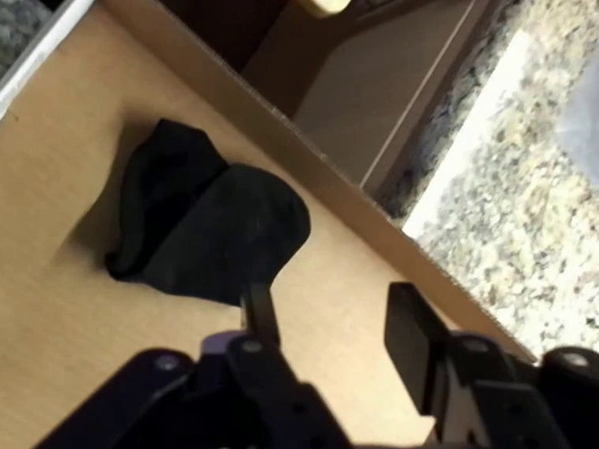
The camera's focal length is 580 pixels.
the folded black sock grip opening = 8.2 cm
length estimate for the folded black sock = 12.0 cm
